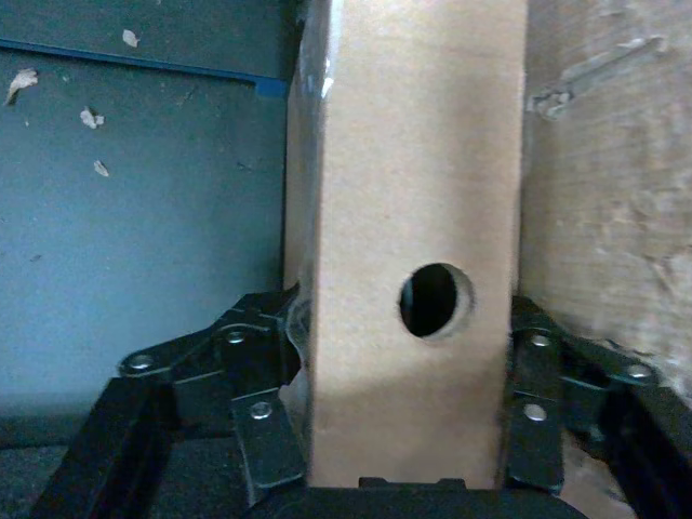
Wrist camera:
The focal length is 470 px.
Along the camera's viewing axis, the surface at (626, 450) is 9.6 centimeters out.
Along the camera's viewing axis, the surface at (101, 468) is 7.7 centimeters out.
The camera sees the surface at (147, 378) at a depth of 10.0 centimeters.
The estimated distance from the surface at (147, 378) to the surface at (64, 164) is 15.3 centimeters.
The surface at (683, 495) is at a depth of 7.8 centimeters.
